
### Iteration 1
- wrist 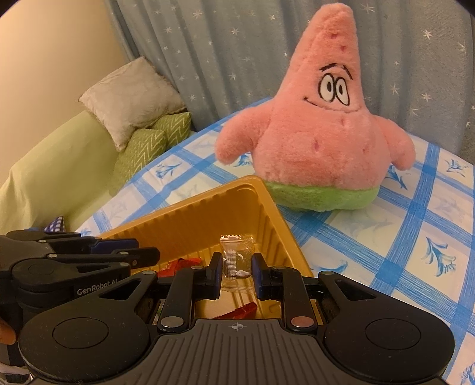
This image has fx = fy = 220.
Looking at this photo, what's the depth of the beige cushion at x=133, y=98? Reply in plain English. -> Its depth is about 90.5 cm.
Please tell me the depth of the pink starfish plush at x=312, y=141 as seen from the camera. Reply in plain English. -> The depth is 18.9 cm.

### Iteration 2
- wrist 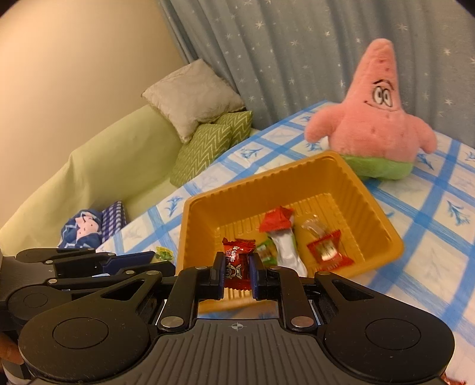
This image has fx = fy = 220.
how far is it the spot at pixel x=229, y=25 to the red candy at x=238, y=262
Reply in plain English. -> The distance is about 114.4 cm.
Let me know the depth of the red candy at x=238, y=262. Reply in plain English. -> Approximately 13.8 cm.
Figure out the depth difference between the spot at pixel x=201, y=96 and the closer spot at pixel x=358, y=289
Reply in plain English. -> Roughly 101.3 cm.
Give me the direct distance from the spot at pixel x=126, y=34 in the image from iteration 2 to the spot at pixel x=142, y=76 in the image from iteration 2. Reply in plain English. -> Around 35.4 cm, point to point.
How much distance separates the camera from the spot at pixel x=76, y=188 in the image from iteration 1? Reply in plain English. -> The camera is 97.2 cm from the spot at pixel x=76, y=188 in the image from iteration 1.

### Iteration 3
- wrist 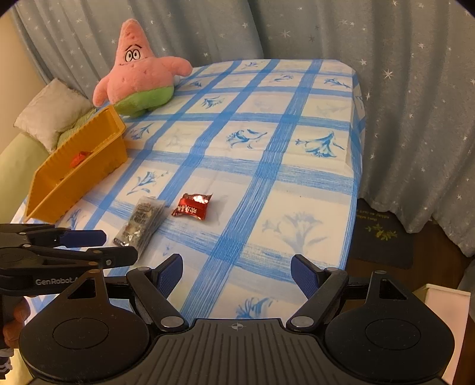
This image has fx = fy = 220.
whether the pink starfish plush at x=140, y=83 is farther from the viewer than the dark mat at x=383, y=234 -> no

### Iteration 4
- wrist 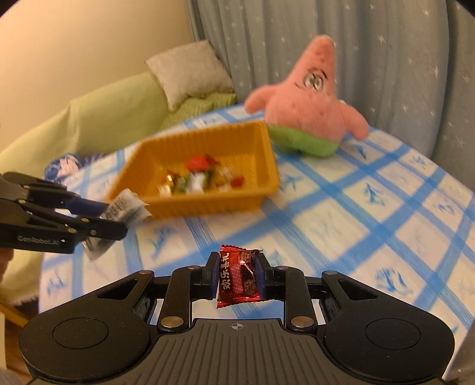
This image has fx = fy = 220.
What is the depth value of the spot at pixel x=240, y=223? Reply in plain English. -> I'd say 33.0 cm.
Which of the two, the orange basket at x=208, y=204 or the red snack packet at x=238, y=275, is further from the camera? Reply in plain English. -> I'd go with the orange basket.
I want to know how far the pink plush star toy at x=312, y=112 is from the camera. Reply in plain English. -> I'd estimate 34.6 cm.
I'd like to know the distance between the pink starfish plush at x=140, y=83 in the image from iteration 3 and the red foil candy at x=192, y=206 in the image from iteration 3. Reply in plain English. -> It comes to 34.2 cm.
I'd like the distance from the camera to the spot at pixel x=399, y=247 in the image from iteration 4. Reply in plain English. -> 25.2 cm from the camera.
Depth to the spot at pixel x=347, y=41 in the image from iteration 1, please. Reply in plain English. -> Depth: 15.8 cm.
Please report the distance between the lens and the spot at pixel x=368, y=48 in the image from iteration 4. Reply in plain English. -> Roughly 46.9 cm.
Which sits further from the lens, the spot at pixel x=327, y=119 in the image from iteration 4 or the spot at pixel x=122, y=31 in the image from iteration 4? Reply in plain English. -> The spot at pixel x=122, y=31 in the image from iteration 4 is further away.
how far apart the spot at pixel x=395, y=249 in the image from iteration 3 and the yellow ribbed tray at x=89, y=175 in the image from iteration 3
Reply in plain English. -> I'd say 115.8 cm.
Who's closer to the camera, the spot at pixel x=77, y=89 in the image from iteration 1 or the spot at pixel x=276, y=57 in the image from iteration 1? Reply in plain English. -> the spot at pixel x=276, y=57 in the image from iteration 1
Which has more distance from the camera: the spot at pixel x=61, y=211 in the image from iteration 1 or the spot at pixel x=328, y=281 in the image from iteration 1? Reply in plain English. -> The spot at pixel x=61, y=211 in the image from iteration 1 is the more distant one.
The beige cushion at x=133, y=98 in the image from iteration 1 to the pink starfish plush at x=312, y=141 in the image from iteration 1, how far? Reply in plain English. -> Close to 102.5 cm.
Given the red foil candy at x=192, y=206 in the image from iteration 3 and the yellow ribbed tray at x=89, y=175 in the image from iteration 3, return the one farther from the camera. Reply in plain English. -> The yellow ribbed tray lies farther out.
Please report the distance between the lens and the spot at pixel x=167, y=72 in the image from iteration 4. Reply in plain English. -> It's roughly 108.8 cm from the lens.
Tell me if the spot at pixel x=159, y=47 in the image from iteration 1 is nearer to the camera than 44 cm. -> no
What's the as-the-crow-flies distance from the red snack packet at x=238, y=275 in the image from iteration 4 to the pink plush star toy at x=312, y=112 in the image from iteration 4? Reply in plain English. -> It's about 32.4 cm.
